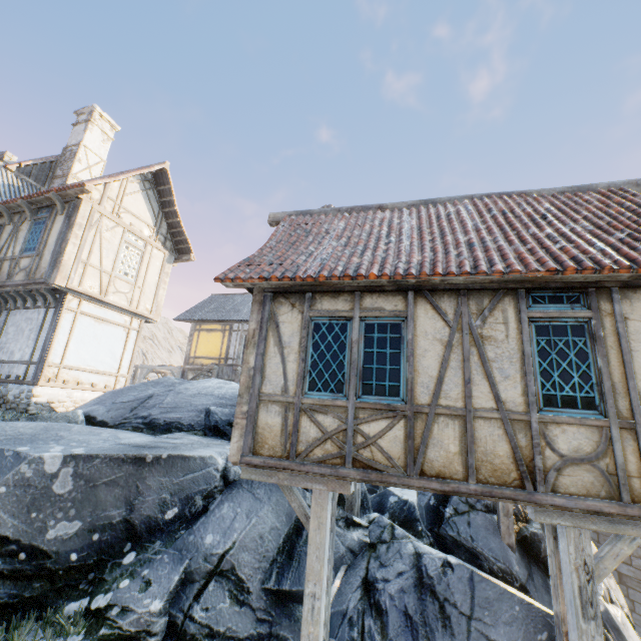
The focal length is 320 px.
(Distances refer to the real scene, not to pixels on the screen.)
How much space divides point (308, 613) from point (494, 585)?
3057 mm

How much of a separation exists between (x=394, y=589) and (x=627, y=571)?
12944mm

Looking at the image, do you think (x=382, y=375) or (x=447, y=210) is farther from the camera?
(x=447, y=210)

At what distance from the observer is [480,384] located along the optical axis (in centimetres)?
456

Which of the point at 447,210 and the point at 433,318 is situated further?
the point at 447,210

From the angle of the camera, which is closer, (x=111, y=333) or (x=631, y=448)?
(x=631, y=448)

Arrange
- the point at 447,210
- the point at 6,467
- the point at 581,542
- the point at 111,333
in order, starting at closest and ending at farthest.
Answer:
the point at 581,542
the point at 6,467
the point at 447,210
the point at 111,333

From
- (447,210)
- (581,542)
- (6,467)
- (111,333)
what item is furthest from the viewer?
(111,333)

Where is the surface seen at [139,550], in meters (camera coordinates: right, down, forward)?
(-2.88, 3.67, 5.11)

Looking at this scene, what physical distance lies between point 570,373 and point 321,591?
4.54 m

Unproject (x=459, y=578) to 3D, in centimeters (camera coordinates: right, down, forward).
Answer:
(235, 437, 543)

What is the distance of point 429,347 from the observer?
4879 millimetres

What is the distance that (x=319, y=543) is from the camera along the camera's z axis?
461cm

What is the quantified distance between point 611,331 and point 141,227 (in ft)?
47.0

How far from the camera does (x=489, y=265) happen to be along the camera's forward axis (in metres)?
4.79

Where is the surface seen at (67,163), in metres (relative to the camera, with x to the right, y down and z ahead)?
(-12.12, -7.51, 15.36)

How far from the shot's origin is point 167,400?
7.93 m

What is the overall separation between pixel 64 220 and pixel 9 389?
535 cm

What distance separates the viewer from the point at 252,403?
17.3ft

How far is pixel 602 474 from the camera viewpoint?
3939 millimetres

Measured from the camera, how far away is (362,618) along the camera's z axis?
5.75m

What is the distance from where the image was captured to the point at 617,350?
4277 mm

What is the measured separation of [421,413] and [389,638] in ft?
13.2
